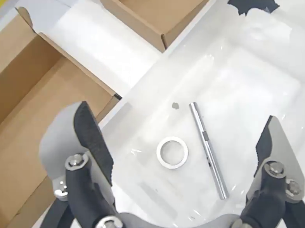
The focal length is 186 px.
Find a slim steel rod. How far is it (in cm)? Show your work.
Pixel: (208, 149)
Edge pixels: (193, 102), (225, 199)
Span in the image = √((225 − 193)² + (199 − 102)²) = 102 px
True span ≈ 15.7 cm
Depth = focal length × true span ÷ span in the image = 186 × 15.7 ÷ 102 = 28.6 cm
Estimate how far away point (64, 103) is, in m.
0.353
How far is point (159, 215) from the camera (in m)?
0.278
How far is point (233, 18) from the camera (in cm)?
35.2
